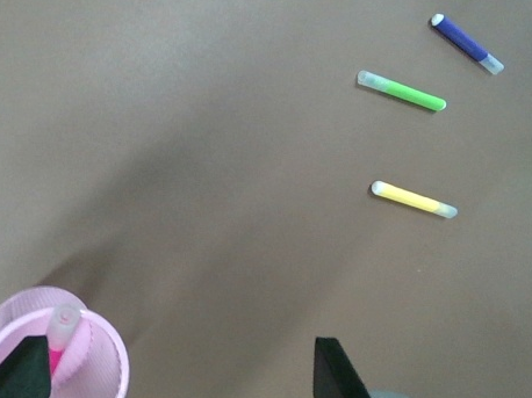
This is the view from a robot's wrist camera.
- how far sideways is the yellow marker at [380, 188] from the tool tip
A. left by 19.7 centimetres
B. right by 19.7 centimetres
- B
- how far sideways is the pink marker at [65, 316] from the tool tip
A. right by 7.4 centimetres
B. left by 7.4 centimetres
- B
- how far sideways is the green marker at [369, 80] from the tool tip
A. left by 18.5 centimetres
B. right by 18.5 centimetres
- B
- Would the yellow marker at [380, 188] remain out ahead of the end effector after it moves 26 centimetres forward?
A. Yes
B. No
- A
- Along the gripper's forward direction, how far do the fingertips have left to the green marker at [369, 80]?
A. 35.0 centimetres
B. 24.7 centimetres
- A
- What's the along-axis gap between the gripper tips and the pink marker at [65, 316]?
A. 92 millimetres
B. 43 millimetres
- A
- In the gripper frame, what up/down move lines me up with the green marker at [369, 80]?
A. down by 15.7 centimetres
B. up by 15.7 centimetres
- B
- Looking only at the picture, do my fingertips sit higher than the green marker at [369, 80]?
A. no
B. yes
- A
